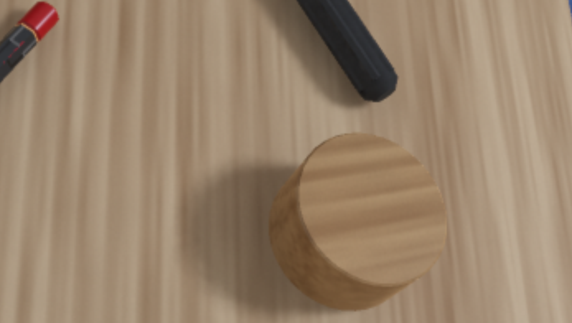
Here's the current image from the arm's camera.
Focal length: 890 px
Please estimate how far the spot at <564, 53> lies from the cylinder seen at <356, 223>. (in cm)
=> 15 cm
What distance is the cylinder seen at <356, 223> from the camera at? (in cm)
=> 25 cm
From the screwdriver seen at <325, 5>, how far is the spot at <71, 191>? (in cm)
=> 11 cm
